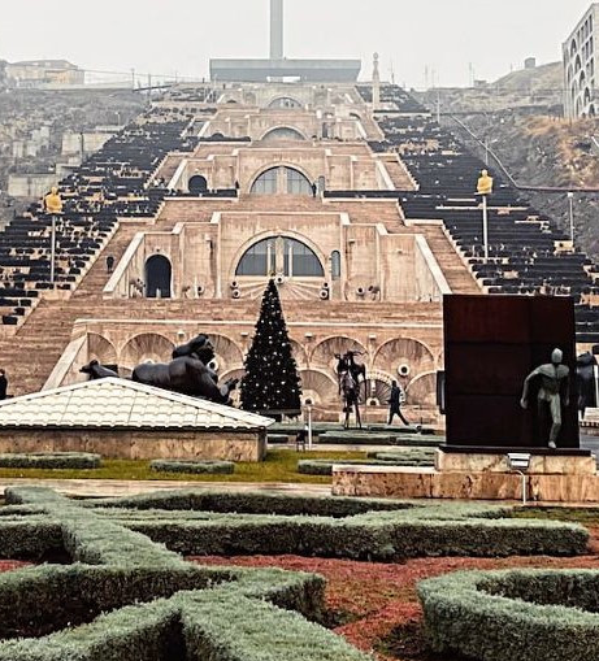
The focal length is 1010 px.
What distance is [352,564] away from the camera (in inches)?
314

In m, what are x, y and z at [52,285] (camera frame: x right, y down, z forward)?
(-9.89, -1.82, 40.21)

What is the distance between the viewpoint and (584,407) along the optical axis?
1141 inches

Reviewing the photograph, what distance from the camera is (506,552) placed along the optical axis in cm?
840

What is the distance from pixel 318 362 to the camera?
34.8 metres

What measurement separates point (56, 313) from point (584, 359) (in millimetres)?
18355

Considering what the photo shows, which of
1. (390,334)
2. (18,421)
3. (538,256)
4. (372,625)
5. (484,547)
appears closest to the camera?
(372,625)

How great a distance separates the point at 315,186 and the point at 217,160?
730 centimetres

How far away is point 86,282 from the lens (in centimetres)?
4409

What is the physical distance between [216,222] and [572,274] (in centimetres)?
1932

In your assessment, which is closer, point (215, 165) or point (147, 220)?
point (147, 220)

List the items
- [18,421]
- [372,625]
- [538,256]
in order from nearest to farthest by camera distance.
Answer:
[372,625], [18,421], [538,256]

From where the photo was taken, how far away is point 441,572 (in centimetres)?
759

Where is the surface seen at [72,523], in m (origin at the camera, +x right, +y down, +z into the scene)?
(-1.70, 1.44, 7.62)

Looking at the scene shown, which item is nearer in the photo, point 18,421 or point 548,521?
point 548,521

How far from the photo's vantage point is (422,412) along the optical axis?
31775 millimetres

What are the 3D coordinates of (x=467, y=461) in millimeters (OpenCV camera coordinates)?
(2024, 1580, 12386)

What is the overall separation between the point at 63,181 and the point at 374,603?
65284 mm

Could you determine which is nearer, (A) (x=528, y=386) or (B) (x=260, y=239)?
(A) (x=528, y=386)

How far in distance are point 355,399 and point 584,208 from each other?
55.7m

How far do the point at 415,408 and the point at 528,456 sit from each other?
21027 millimetres

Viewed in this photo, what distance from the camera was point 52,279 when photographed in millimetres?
41070

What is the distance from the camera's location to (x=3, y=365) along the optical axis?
31.6 metres
